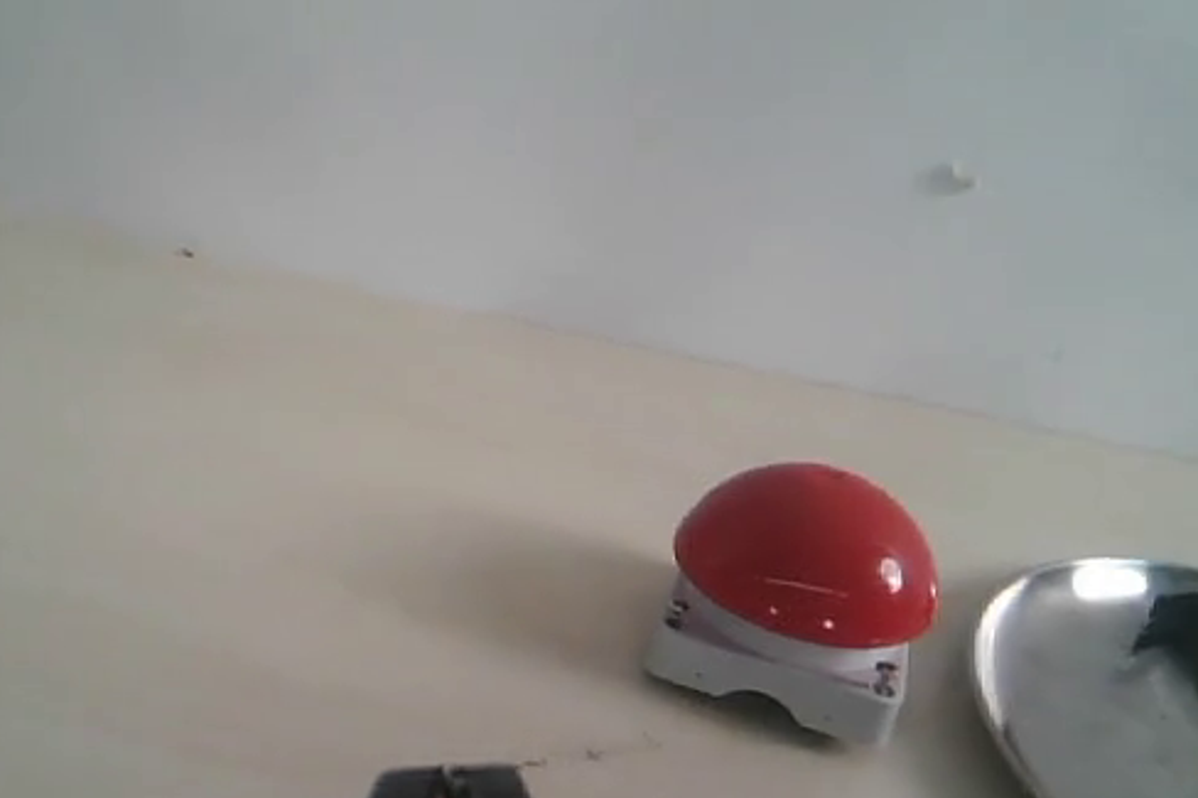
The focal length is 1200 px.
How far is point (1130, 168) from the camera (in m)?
0.594
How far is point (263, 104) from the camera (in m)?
0.654
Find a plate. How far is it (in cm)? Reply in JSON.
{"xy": [1101, 713], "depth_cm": 45.4}
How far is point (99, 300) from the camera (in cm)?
63.4
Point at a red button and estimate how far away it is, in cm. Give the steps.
Position in the image: (806, 553)
Edge pixels: (674, 548), (925, 635)
Span in pixels = √((925 − 674)² + (635 − 548)²) = 266 px
Real span ≈ 8.7 cm
Depth = focal length × real span ÷ span in pixels = 1200 × 8.7 ÷ 266 = 39.2 cm
